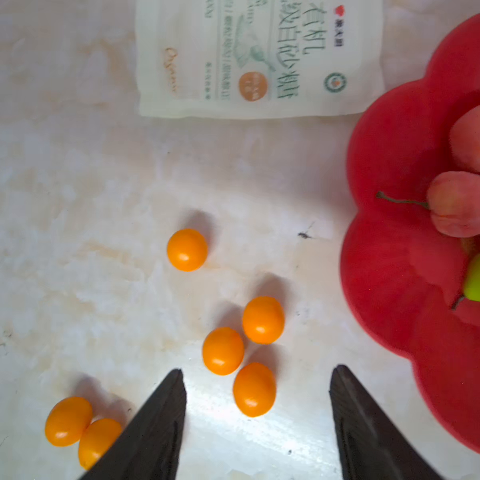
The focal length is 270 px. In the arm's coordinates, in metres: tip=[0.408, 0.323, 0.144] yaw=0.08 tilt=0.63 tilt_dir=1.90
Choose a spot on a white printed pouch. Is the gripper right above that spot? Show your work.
White printed pouch: at (258, 54)
Going straight down, the gripper lands at: (282, 324)
Offset right in the image ≈ -0.017 m
Offset up in the image ≈ 0.209 m
Image right, in the arm's axes = (cos(yaw), sin(yaw)) = (cos(0.08), sin(0.08)) = (0.997, 0.080)
Image up, in the arm's axes = (-sin(yaw), cos(yaw)) = (-0.080, 0.997)
Move = offset right × image right + offset up × image up = -0.017 × (0.997, 0.080) + 0.209 × (-0.080, 0.997) = (-0.034, 0.207) m
Goal = tip + move = (0.408, 0.323) + (-0.034, 0.207) = (0.374, 0.530) m
Distance to move = √((-0.034)² + 0.207²) = 0.210 m
Lined up (within 0.02 m)? 0.210 ≥ 0.02, so no
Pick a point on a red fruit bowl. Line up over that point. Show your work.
Red fruit bowl: at (403, 257)
Going straight down, the gripper lands at: (282, 324)
Offset right in the image ≈ 0.091 m
Offset up in the image ≈ 0.044 m
Image right, in the arm's axes = (cos(yaw), sin(yaw)) = (cos(0.08), sin(0.08)) = (0.997, 0.080)
Image up, in the arm's axes = (-sin(yaw), cos(yaw)) = (-0.080, 0.997)
Move = offset right × image right + offset up × image up = 0.091 × (0.997, 0.080) + 0.044 × (-0.080, 0.997) = (0.087, 0.051) m
Goal = tip + move = (0.408, 0.323) + (0.087, 0.051) = (0.495, 0.374) m
Distance to move = √(0.087² + 0.051²) = 0.101 m
Already lined up (within 0.02 m)? 0.101 ≥ 0.02, so no
